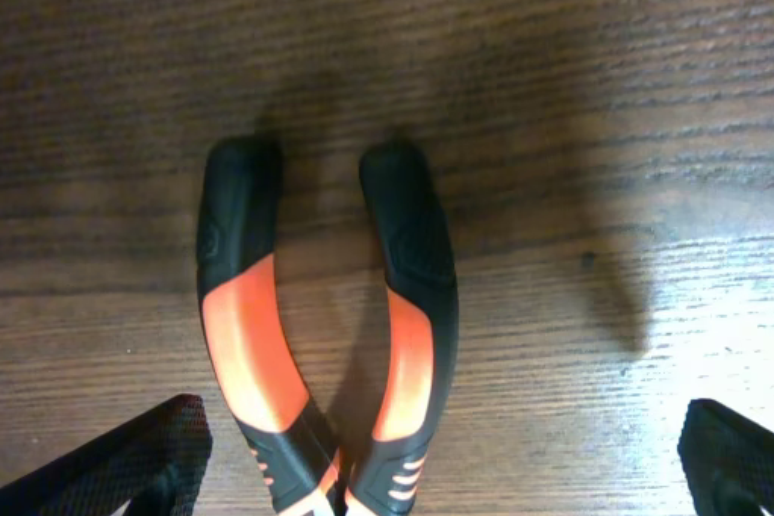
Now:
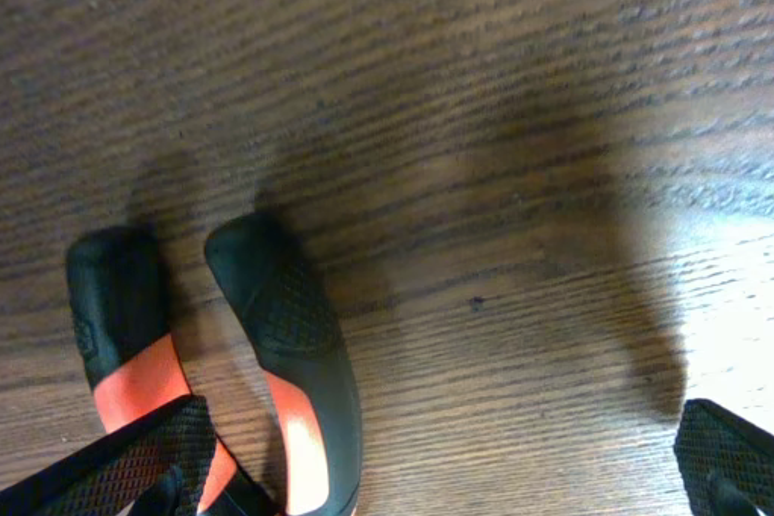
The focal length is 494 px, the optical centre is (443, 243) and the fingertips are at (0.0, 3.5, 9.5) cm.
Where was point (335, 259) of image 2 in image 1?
[463, 199]
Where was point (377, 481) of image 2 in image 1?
[448, 423]
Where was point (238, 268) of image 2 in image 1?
[389, 191]
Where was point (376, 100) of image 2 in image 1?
[539, 50]
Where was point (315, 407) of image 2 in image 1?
[434, 336]
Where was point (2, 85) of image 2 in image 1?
out of view
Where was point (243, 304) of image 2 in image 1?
[389, 226]
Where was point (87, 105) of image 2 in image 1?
[242, 11]
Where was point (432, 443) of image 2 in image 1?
[510, 390]
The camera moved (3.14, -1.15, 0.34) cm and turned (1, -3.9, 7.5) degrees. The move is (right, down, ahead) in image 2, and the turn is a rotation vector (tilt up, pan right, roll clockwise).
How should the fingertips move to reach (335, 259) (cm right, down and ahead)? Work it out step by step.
Same point in image 1: (463, 199)
Lens distortion: small
Corrected for the turn = (463, 199) rotated by (-1, 3.9, -7.5) degrees = (491, 203)
Parallax in x = 491 - 335 = 156 px
Pixels from centre = 491 - 443 = 48 px
Depth = (focal length * move right - pixels from centre * move ahead) / parallax = (494 * 3.14 - 48 * 0.34) / 156 = (1551.16 - 16.32) / 156 = 1534.84 / 156 = 9.8 cm
Right of the camera = (x - centre x) * depth / focal length = (335 - 443) * 9.8 / 494 = -2.1 cm
Down from the camera = (y - centre y) * depth / focal length = (259 - 243) * 9.8 / 494 = 0.3 cm
From the fingertips = (right, down, depth) - fingertips = (-2.1, 0.3, 9.8) - (0.0, 3.5, 9.5) = (-2.1, -3.2, 0.3) cm
Between the fingers? no
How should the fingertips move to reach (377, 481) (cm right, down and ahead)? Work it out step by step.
Same point in image 1: (448, 423)
Lens distortion: small
Corrected for the turn = (448, 423) rotated by (-1, 3.9, -7.5) degrees = (506, 429)
Parallax in x = 506 - 377 = 129 px
Pixels from centre = 506 - 443 = 63 px
Depth = (focal length * move right - pixels from centre * move ahead) / parallax = (494 * 3.14 - 63 * 0.34) / 129 = (1551.16 - 21.42) / 129 = 1529.74 / 129 = 11.9 cm
Right of the camera = (x - centre x) * depth / focal length = (377 - 443) * 11.9 / 494 = -1.6 cm
Down from the camera = (y - centre y) * depth / focal length = (481 - 243) * 11.9 / 494 = 5.7 cm
From the fingertips = (right, down, depth) - fingertips = (-1.6, 5.7, 11.9) - (0.0, 3.5, 9.5) = (-1.6, 2.2, 2.4) cm
Between the fingers? no
